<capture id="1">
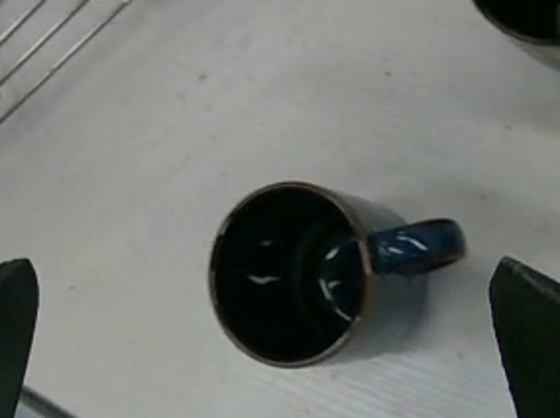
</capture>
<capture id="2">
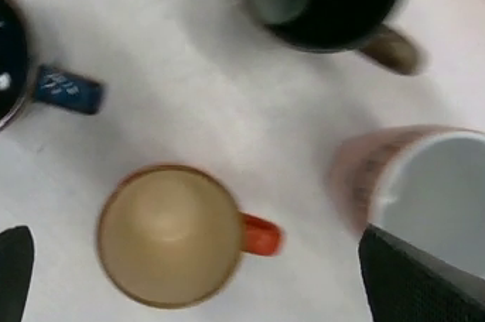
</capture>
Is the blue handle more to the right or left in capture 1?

right

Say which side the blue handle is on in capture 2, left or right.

left

